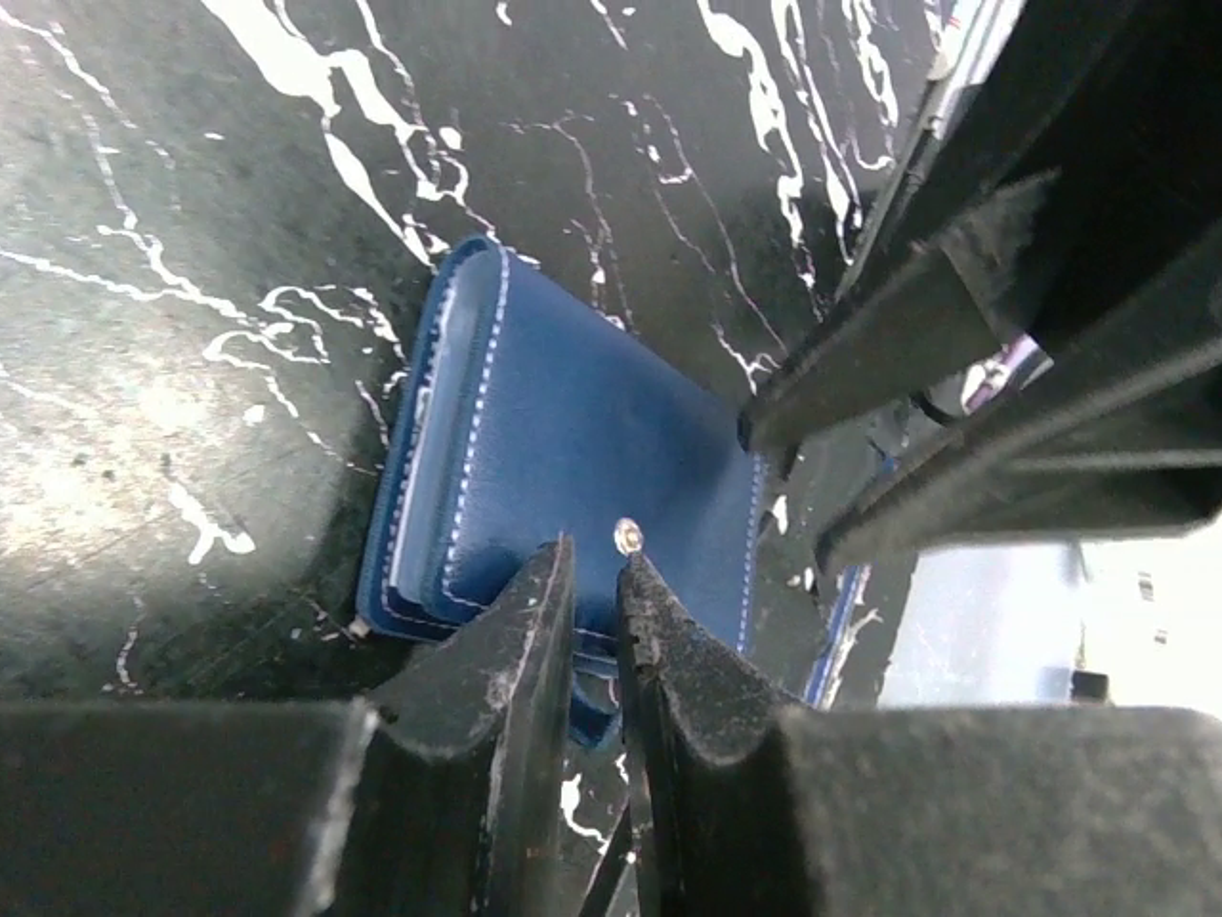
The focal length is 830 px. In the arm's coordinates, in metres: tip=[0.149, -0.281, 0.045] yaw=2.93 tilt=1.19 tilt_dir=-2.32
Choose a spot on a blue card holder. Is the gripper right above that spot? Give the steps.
Blue card holder: at (560, 438)
Spot straight below the gripper: (463, 557)
Offset right in the picture ≈ 0.008 m
Offset up in the picture ≈ 0.024 m
Picture right, in the arm's axes = (cos(yaw), sin(yaw)) = (cos(2.93), sin(2.93)) = (-0.978, 0.210)
Picture up, in the arm's axes = (-sin(yaw), cos(yaw)) = (-0.210, -0.978)
Move = offset right · picture right + offset up · picture up = 0.008 · (-0.978, 0.210) + 0.024 · (-0.210, -0.978) = (-0.013, -0.022) m
Target = tip + move = (0.149, -0.281) + (-0.013, -0.022) = (0.136, -0.303) m
Distance to move = √((-0.013)² + (-0.022)²) = 0.026 m
Lined up (within 0.02 m)? 0.026 ≥ 0.02, so no
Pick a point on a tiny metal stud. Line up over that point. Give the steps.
Tiny metal stud: at (627, 533)
Spot straight below the gripper: (463, 557)
Offset right in the picture ≈ 0.029 m
Offset up in the picture ≈ 0.004 m
Picture right, in the arm's axes = (cos(yaw), sin(yaw)) = (cos(2.93), sin(2.93)) = (-0.978, 0.210)
Picture up, in the arm's axes = (-sin(yaw), cos(yaw)) = (-0.210, -0.978)
Move = offset right · picture right + offset up · picture up = 0.029 · (-0.978, 0.210) + 0.004 · (-0.210, -0.978) = (-0.029, 0.002) m
Target = tip + move = (0.149, -0.281) + (-0.029, 0.002) = (0.120, -0.279) m
Distance to move = √((-0.029)² + 0.002²) = 0.029 m
Lined up before the move (within 0.02 m)? 0.029 ≥ 0.02, so no
